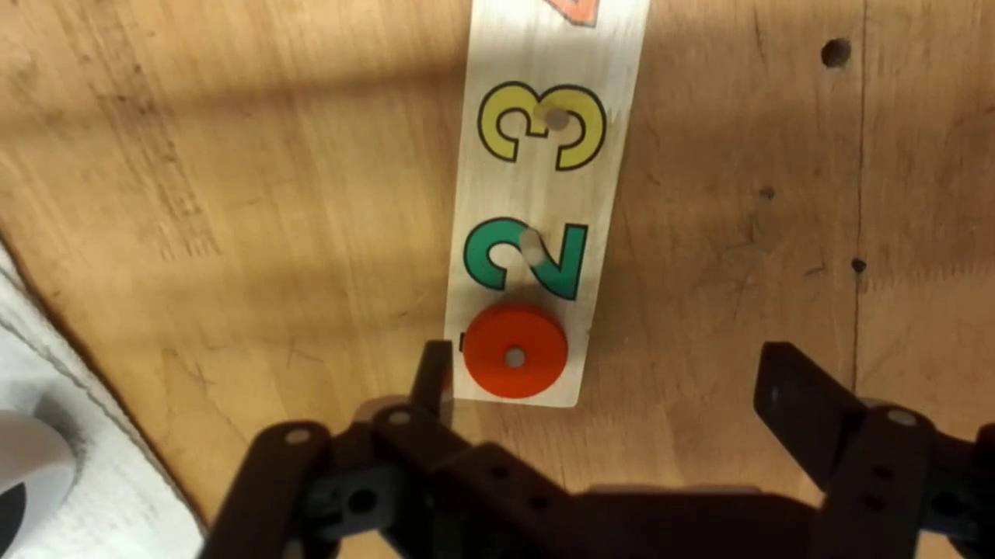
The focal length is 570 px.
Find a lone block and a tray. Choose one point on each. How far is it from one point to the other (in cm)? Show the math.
Lone block: pixel (516, 331), depth ≈ 20.0 cm
Tray: pixel (534, 194), depth ≈ 20.1 cm
Offset in the image plane ≈ 4.9 cm
Depth offset = 20.1 - 20.0 = 0.1 cm
Distance = √(offset in the image plane² + depth offset²) = √(4.9² + 0.1²) = 4.9 cm
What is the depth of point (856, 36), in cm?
18.6
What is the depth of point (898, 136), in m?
0.196
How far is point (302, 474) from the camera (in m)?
0.097
